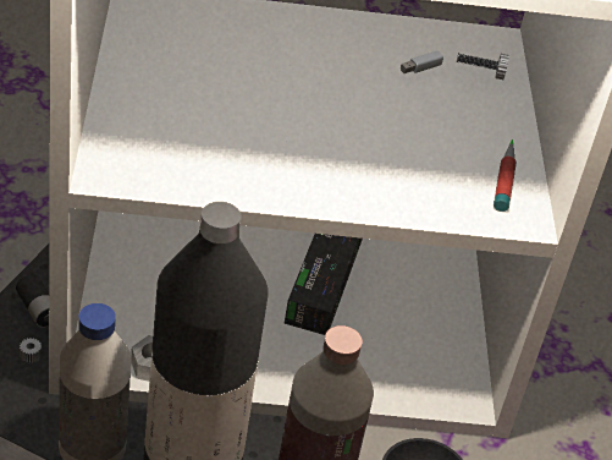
Which one is less deep in the scene, the bottle at (203, 365) or the point at (42, 228)? the bottle at (203, 365)
What depth does the camera see the point at (284, 155) at? (Unit: m) 1.20 metres
Can you estimate how far the bottle at (203, 365) is from the plug at (423, 63)? (Unit: m) 0.39 metres
